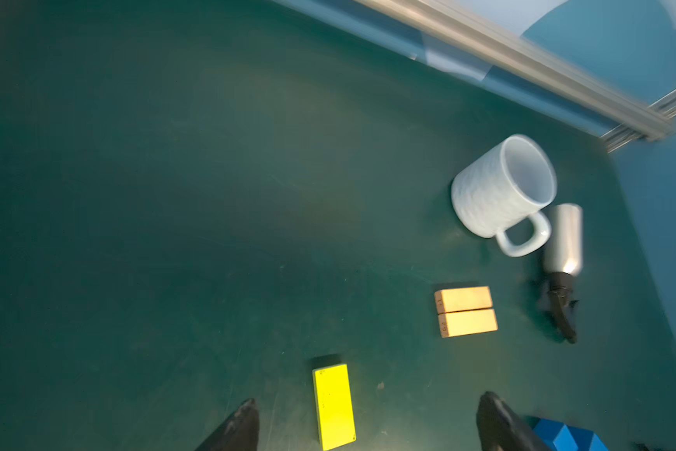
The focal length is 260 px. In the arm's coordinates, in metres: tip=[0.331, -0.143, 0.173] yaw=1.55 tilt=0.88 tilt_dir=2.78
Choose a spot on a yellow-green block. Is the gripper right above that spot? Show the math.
Yellow-green block: at (330, 377)
Where the gripper would land: (297, 378)
Offset right in the picture ≈ 0.027 m
Offset up in the picture ≈ 0.001 m
Picture right, in the arm's axes = (cos(yaw), sin(yaw)) = (cos(1.55), sin(1.55)) = (0.021, 1.000)
Picture up, in the arm's axes = (-sin(yaw), cos(yaw)) = (-1.000, 0.021)
Move = offset right × picture right + offset up × picture up = 0.027 × (0.021, 1.000) + 0.001 × (-1.000, 0.021) = (0.000, 0.027) m
Target = tip + move = (0.331, -0.143) + (0.000, 0.027) = (0.331, -0.116) m
Length of the move = √(0.000² + 0.027²) = 0.027 m
Lined up (within 0.02 m)? 0.027 ≥ 0.02, so no
